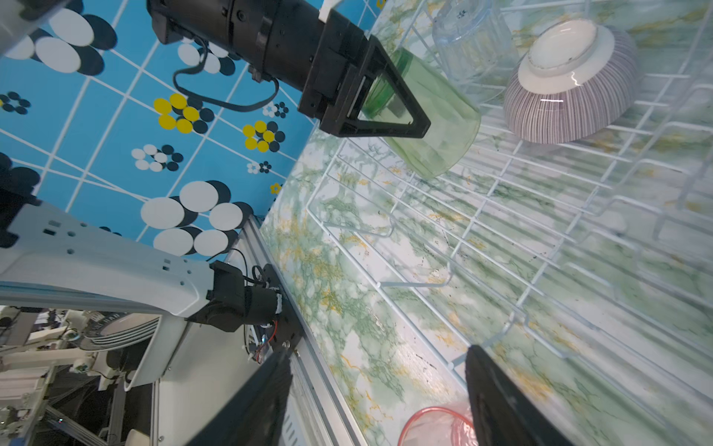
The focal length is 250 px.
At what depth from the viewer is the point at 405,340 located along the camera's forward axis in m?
0.309

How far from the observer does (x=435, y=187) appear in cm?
35.2

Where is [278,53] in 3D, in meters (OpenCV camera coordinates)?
(-0.072, -0.111, 0.181)

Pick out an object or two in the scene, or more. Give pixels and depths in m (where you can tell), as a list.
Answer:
- clear tumbler (474,39)
- striped bowl (570,103): 0.216 m
- green tumbler (429,128): 0.223 m

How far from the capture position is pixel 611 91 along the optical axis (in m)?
0.206

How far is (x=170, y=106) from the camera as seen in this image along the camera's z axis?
0.517 meters

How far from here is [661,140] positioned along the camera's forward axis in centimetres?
22.0

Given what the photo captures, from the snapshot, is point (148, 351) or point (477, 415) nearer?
point (477, 415)

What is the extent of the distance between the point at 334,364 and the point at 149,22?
648mm

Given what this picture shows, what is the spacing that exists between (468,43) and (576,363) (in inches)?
11.77

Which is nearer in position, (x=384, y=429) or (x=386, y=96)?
(x=386, y=96)

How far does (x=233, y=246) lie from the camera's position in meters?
0.714

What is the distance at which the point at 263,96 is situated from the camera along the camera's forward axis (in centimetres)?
60.8

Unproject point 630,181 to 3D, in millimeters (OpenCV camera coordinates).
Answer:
(229, -30, 225)

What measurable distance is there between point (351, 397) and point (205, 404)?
1.402 feet

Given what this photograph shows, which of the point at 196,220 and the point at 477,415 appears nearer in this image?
the point at 477,415

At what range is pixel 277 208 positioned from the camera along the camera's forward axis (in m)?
0.624

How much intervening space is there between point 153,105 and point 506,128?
25.66 inches
